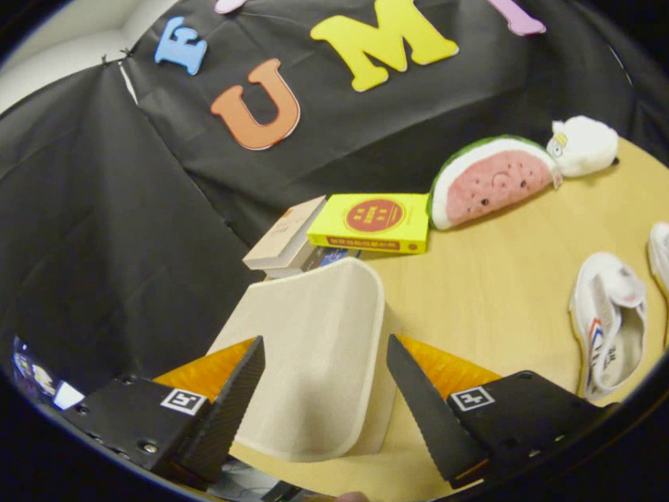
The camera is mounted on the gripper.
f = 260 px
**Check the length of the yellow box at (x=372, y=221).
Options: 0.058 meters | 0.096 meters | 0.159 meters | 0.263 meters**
0.263 meters

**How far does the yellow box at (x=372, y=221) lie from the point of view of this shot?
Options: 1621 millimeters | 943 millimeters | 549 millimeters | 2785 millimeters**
549 millimeters

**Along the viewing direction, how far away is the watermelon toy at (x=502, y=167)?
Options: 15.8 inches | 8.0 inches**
15.8 inches

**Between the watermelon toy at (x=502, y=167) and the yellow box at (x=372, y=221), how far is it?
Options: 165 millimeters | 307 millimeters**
307 millimeters

